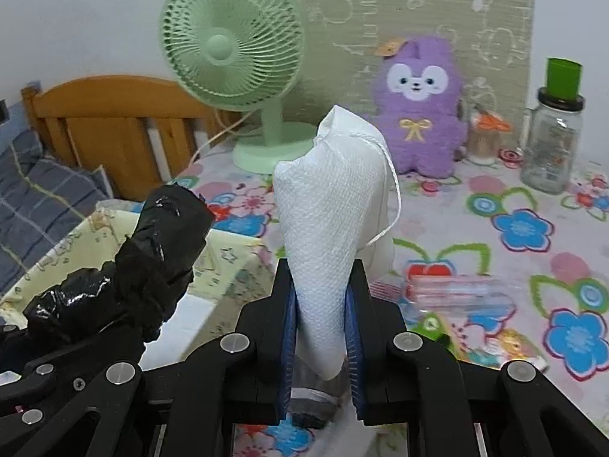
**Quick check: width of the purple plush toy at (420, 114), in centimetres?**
12 centimetres

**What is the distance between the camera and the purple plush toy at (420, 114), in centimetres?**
50 centimetres

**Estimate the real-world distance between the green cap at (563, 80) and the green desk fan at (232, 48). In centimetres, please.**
43 centimetres

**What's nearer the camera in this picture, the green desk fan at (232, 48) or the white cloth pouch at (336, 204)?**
The white cloth pouch

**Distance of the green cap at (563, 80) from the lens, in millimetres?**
390 millimetres

